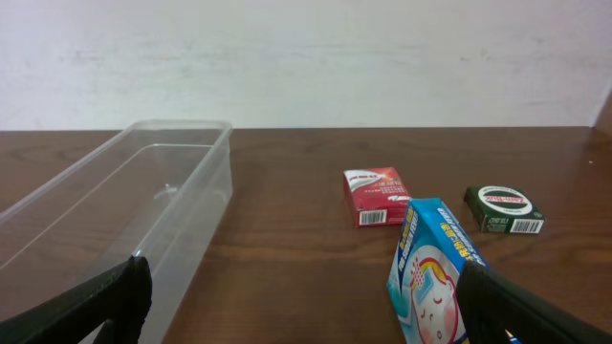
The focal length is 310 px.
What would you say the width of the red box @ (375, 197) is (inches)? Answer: 3 in
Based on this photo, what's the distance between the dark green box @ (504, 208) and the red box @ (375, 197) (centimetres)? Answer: 14 cm
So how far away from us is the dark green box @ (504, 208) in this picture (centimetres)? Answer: 34 cm
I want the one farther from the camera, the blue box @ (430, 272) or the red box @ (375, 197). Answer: The red box
